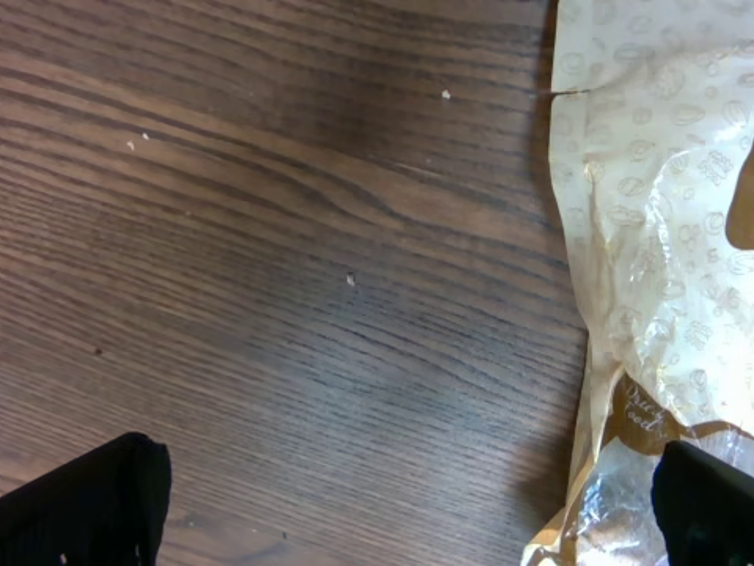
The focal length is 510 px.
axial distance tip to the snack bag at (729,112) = 0.046 m
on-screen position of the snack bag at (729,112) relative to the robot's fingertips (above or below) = Above
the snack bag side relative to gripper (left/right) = Right
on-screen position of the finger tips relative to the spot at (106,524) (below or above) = Above
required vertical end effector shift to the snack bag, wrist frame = Up by 0.057 m
